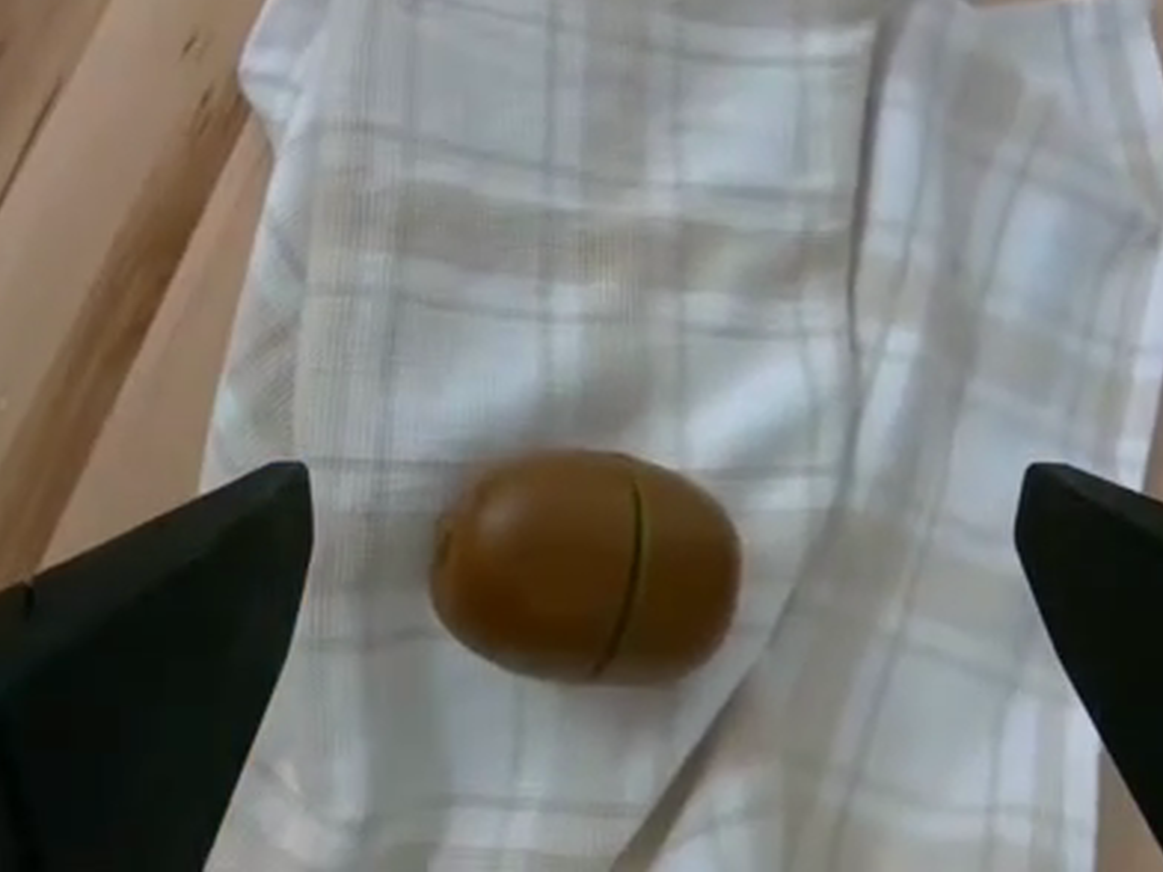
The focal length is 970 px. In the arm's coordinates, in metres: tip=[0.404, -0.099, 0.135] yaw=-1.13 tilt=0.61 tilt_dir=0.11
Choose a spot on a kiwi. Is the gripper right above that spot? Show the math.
Kiwi: at (585, 567)
Spot straight below the gripper: (563, 534)
Error right in the picture ≈ 0.004 m
Error up in the picture ≈ -0.006 m
Picture right, in the arm's axes = (cos(yaw), sin(yaw)) = (cos(-1.13), sin(-1.13)) = (0.427, -0.904)
Picture up, in the arm's axes = (-sin(yaw), cos(yaw)) = (0.904, 0.427)
Move = error right · picture right + error up · picture up = 0.004 · (0.427, -0.904) + (-0.006) · (0.904, 0.427) = (-0.004, -0.006) m
Target = tip + move = (0.404, -0.099) + (-0.004, -0.006) = (0.400, -0.105) m
Distance to move = √((-0.004)² + (-0.006)²) = 0.007 m
Lined up (within 0.02 m)? 0.007 < 0.02, so yes
